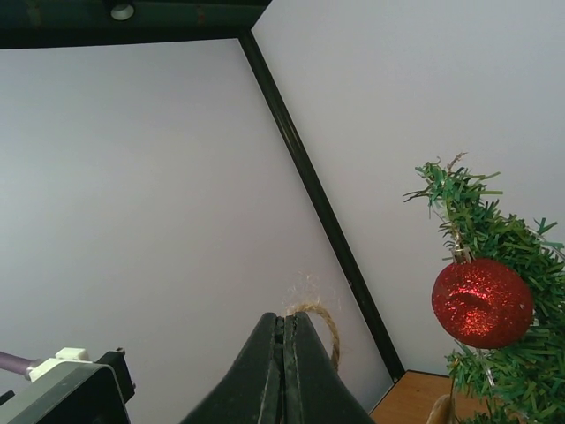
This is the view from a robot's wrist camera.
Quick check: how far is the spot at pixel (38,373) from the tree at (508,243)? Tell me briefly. Around 241 mm, point to point.
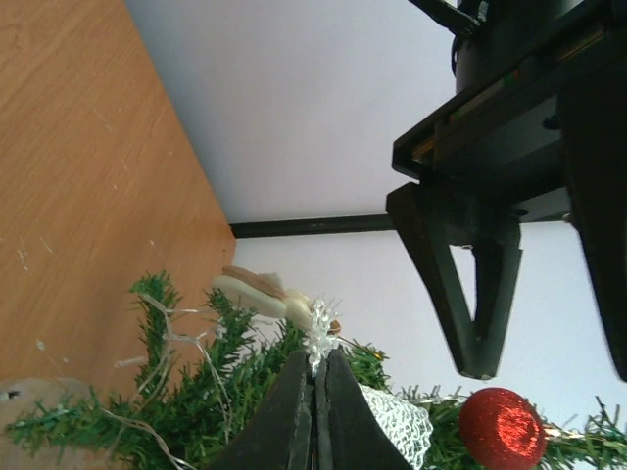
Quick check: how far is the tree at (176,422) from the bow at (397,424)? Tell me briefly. Around 250 mm, point to point.
